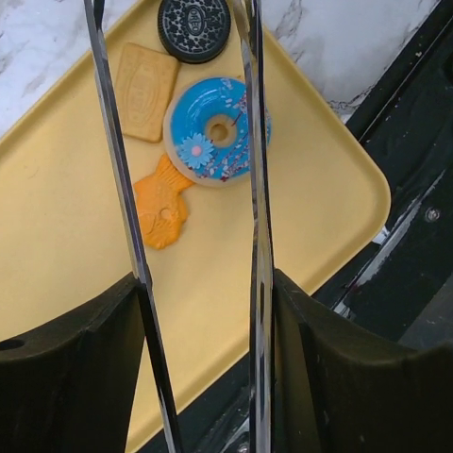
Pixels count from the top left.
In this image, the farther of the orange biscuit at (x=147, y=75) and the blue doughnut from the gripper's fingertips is the orange biscuit.
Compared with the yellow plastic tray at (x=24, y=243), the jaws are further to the right in the image.
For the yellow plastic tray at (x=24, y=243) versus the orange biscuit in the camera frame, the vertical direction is down.
